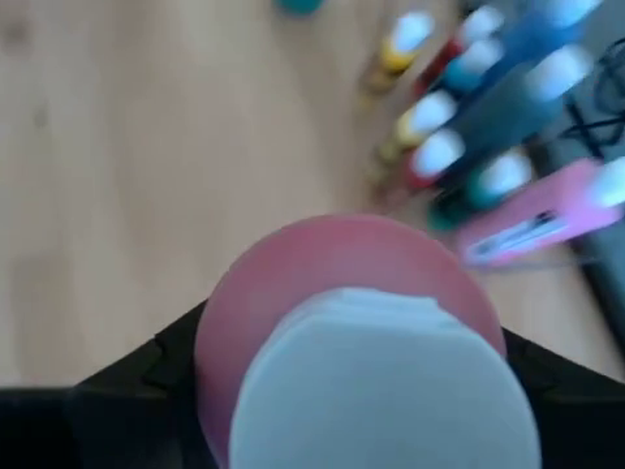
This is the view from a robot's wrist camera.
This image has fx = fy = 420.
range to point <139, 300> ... 33.8 cm.
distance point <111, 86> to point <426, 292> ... 40.8 cm.
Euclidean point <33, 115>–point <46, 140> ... 2.7 cm.
